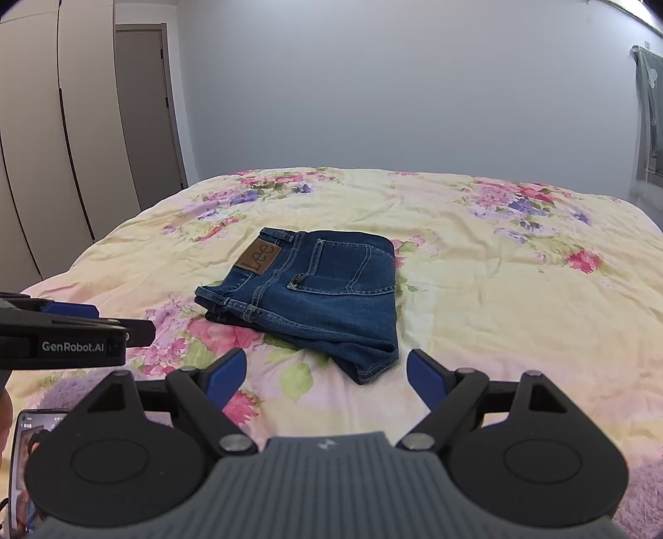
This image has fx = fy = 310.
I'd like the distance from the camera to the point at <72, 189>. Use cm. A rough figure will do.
Roughly 128 centimeters
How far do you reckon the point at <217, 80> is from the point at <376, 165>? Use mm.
Roughly 1652 millimeters
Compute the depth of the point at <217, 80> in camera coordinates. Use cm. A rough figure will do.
Roughly 224 centimeters
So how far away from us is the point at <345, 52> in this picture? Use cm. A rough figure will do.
Roughly 177 centimeters
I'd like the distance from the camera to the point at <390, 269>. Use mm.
Roughly 460 millimeters
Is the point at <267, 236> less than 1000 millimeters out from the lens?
Yes
